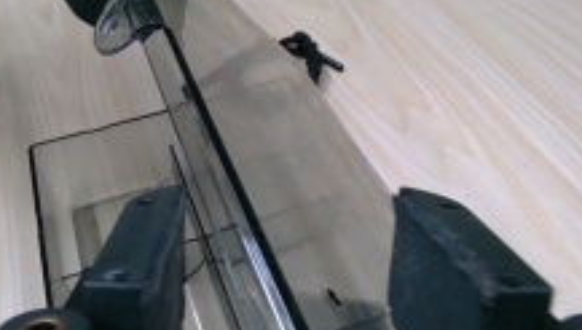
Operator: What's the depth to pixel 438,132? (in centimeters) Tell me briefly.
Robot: From where the picture was taken, pixel 438,132 is about 31.7 cm away.
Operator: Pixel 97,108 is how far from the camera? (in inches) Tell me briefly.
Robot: Seen from the camera, pixel 97,108 lies at a depth of 13.0 in.
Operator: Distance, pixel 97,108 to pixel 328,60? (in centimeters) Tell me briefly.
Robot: Taking depth into account, pixel 97,108 and pixel 328,60 are 13.9 cm apart.
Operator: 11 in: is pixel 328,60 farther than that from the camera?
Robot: yep
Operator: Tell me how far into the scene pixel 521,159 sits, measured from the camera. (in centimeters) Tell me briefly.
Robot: The z-distance from the camera to pixel 521,159 is 30.3 cm.
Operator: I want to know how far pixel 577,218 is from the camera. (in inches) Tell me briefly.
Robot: The depth of pixel 577,218 is 10.9 in.
